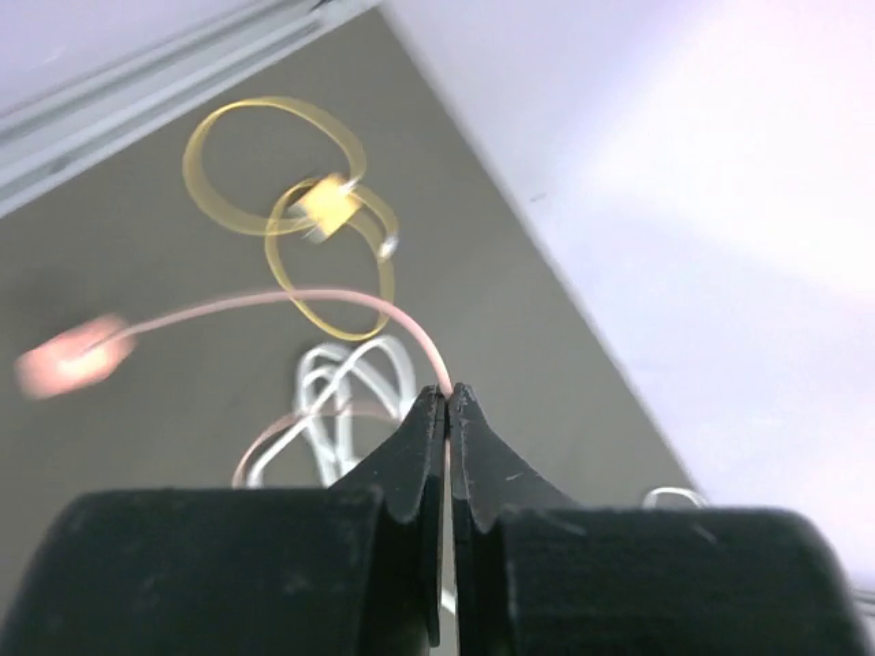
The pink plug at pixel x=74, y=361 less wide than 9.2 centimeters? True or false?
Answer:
True.
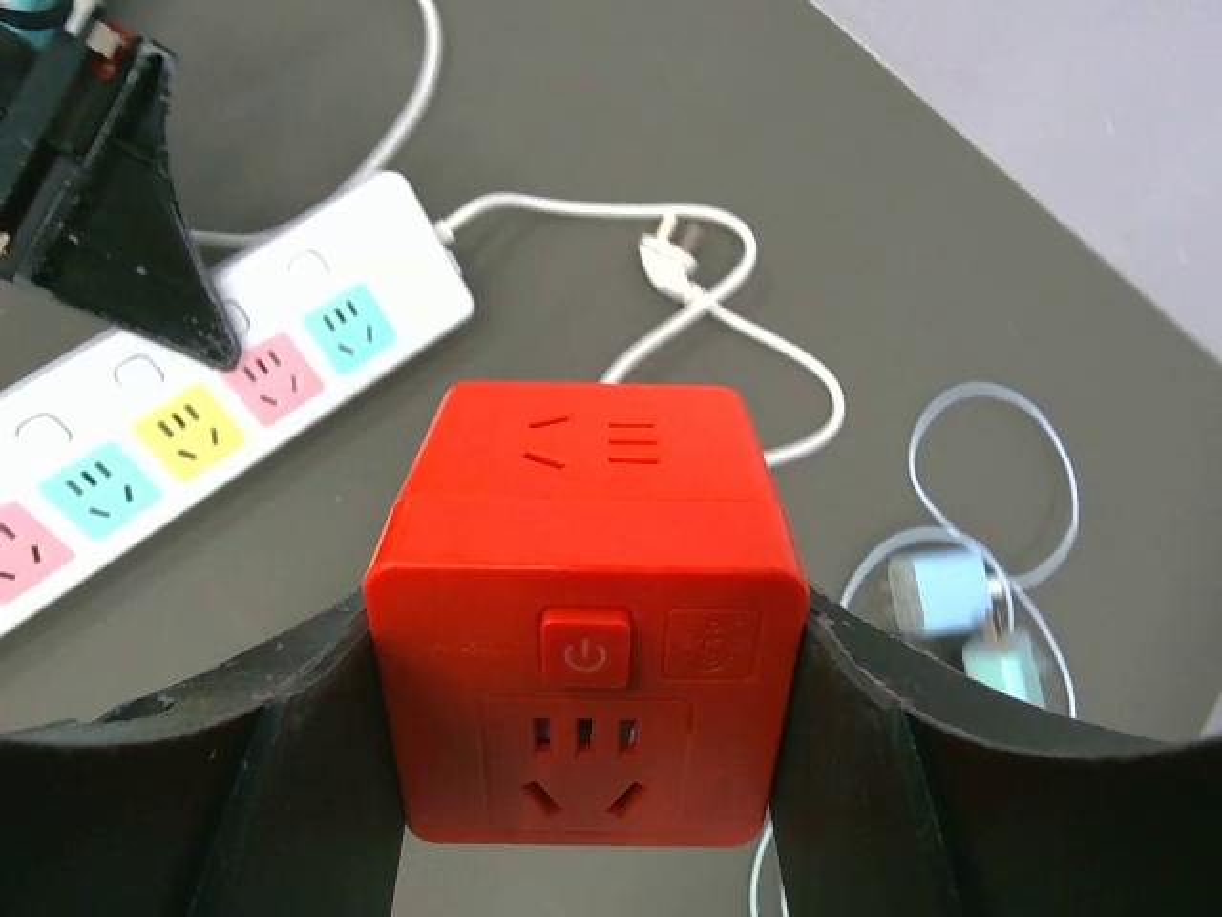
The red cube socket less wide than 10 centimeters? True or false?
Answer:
True.
